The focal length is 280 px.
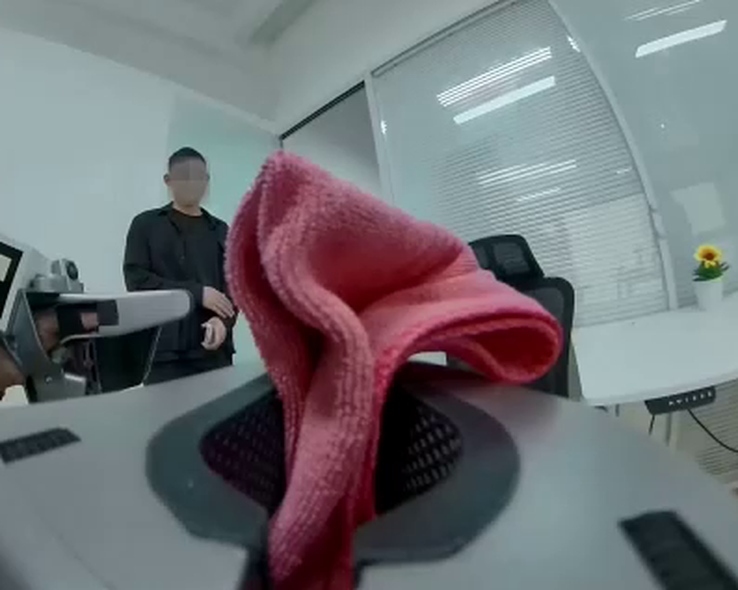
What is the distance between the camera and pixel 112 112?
1.041 meters

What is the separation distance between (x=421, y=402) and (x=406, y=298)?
3.4 centimetres

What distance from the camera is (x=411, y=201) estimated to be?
134.7cm

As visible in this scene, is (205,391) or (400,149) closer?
(205,391)

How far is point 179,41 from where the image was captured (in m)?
1.279

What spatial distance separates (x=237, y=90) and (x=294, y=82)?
0.487m

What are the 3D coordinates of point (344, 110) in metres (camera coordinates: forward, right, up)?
(1.597, -0.150, 1.217)

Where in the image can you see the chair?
(532,293)

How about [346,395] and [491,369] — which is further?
[491,369]

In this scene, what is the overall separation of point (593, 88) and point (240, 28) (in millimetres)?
2674

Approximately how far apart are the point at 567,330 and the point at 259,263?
43.51 inches

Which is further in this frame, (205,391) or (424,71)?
(424,71)

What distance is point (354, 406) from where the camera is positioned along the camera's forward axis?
77mm

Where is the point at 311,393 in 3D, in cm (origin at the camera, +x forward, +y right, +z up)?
(8.6, -1.7, -3.0)

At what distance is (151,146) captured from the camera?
124.7cm

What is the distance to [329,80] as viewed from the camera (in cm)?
155.1

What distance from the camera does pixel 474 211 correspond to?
46.17 inches

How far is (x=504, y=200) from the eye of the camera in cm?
109.2
